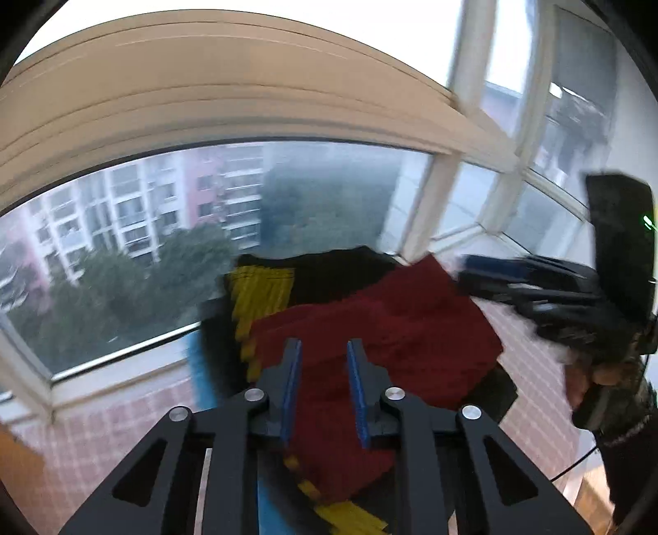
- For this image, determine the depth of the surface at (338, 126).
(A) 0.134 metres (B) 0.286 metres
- B
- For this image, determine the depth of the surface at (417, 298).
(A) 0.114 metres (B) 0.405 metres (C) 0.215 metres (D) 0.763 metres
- C
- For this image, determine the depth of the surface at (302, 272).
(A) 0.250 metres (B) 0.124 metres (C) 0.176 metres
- A
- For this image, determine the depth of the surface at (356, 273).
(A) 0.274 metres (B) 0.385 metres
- A
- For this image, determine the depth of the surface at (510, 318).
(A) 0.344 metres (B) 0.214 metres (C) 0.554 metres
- C
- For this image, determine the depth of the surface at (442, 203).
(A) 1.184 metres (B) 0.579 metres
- B
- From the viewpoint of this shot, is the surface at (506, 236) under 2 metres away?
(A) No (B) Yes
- B
